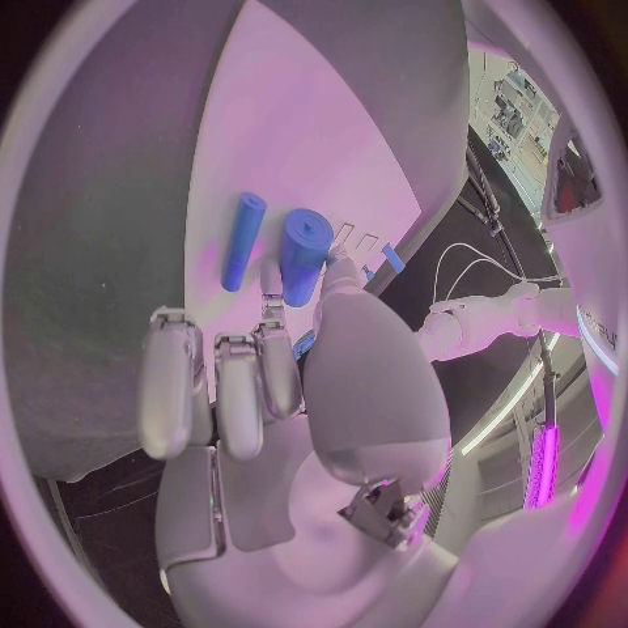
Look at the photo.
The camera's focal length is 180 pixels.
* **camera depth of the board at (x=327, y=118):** 7.4 cm
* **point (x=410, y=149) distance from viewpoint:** 13.6 cm
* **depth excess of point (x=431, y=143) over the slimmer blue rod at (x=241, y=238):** 6.2 cm
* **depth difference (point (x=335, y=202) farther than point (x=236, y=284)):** 2.6 cm
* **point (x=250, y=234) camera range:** 8.4 cm
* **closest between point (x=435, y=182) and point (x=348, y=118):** point (x=348, y=118)
